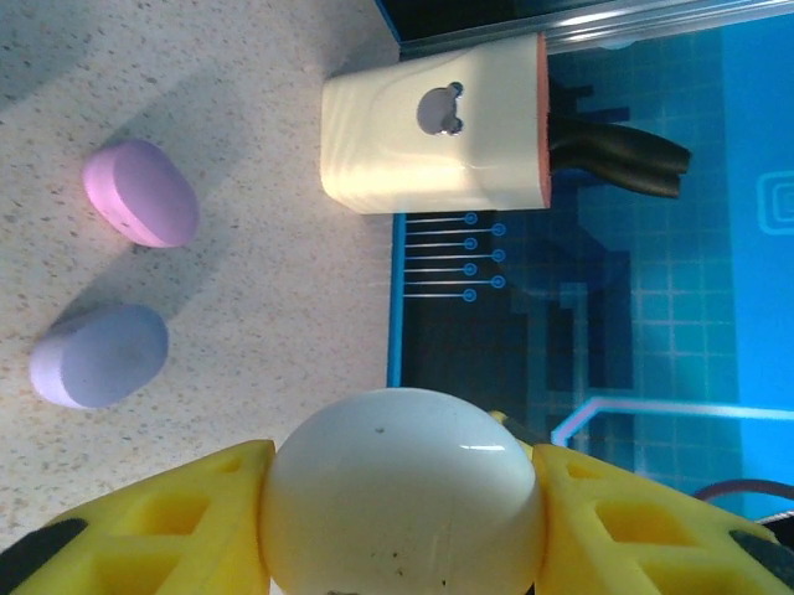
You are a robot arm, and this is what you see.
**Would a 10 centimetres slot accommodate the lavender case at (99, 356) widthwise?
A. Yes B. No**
A.

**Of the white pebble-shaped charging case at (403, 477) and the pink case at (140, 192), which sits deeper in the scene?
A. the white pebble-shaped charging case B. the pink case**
B.

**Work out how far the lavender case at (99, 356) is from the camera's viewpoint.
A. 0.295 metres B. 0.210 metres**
B.

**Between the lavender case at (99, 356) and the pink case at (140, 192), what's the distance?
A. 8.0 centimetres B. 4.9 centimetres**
A.

